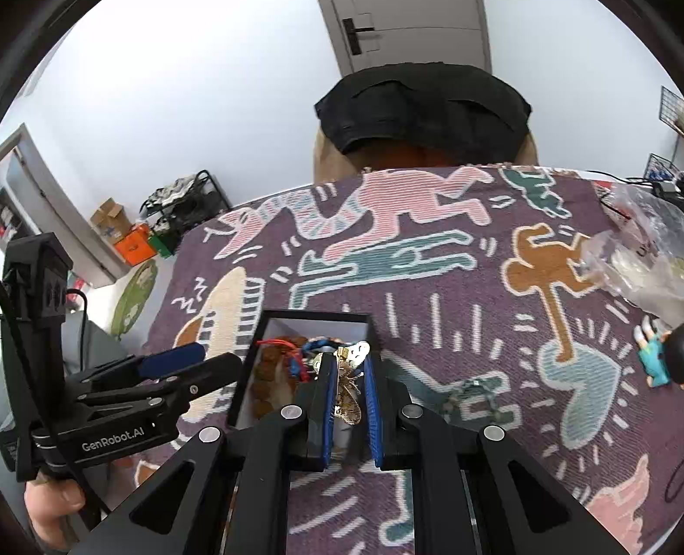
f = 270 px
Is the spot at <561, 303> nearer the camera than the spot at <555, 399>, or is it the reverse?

The spot at <555, 399>.

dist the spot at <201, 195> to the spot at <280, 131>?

0.67 metres.

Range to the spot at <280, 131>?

1.43 metres.

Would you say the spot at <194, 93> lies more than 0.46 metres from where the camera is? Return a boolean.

True

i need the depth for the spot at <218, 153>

1.50 metres.

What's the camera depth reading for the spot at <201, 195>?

1.57 metres.

